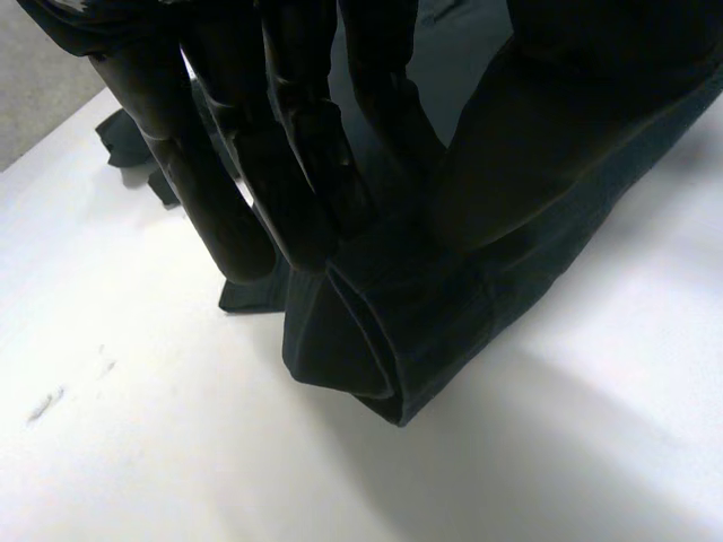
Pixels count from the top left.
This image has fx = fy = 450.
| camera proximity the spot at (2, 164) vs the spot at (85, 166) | spot at (85, 166) |
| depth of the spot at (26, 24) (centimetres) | 62.1 |
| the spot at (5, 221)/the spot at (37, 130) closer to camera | spot at (5, 221) |
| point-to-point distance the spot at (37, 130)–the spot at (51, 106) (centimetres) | 4.2 |
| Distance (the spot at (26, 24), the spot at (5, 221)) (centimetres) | 31.1 |
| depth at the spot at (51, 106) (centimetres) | 67.3 |
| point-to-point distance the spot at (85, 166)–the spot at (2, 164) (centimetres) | 26.8 |
